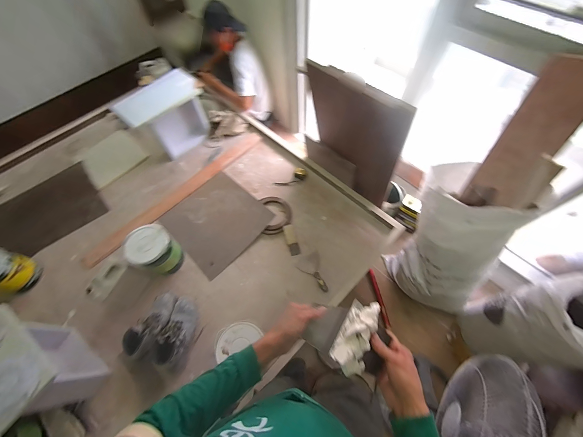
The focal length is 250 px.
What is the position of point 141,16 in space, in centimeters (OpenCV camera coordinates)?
(-110.7, -149.3, 182.2)

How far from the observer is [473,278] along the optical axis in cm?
113.9

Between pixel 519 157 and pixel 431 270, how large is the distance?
567 mm

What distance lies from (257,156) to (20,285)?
4.403 ft

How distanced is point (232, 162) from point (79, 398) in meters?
1.27

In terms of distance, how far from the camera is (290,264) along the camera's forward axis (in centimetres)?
122.6

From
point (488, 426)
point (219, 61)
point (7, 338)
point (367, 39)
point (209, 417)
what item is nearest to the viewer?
point (209, 417)

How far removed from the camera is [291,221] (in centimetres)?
134.0

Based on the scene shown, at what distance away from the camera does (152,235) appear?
109.1 centimetres

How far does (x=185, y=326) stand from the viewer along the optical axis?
1047 mm

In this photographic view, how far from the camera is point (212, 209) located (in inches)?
53.63

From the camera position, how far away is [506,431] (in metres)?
0.60

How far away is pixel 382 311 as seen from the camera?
4.727ft

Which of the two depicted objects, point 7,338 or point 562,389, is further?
point 562,389

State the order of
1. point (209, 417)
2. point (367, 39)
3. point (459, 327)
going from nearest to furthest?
point (209, 417) < point (459, 327) < point (367, 39)

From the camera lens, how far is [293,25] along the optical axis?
4.773 feet

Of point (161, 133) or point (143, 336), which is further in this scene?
point (161, 133)

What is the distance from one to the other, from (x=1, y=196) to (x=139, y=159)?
2.621ft

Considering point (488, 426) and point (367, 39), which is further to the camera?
point (367, 39)

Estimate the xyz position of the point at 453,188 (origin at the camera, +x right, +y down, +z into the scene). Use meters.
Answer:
(0.748, -0.139, 1.135)

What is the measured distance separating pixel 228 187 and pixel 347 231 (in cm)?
72.9

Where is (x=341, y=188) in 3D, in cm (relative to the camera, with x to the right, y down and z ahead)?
(28.4, -17.0, 138.9)

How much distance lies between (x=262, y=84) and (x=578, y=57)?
1.56m
